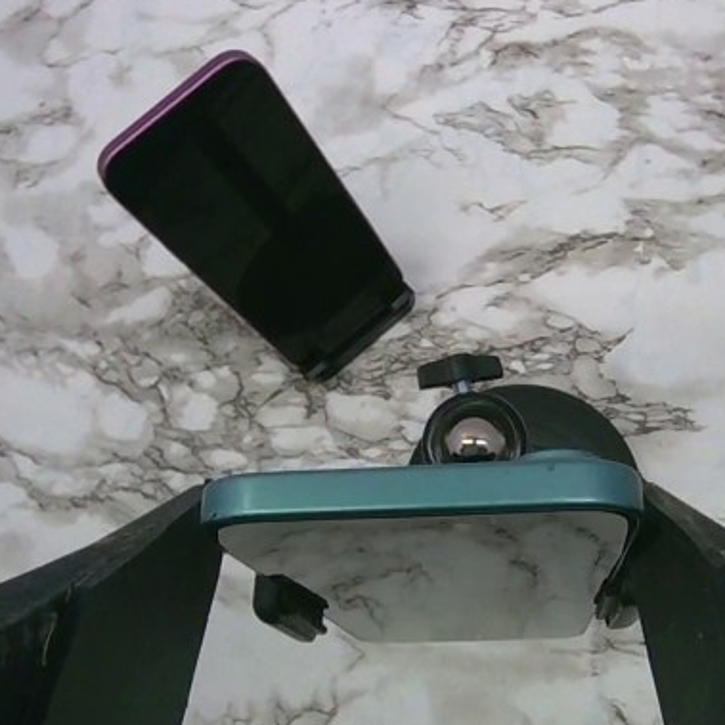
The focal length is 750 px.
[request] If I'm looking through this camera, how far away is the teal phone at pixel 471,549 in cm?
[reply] 13.1 cm
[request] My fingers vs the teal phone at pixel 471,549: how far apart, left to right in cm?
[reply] right: 0.9 cm
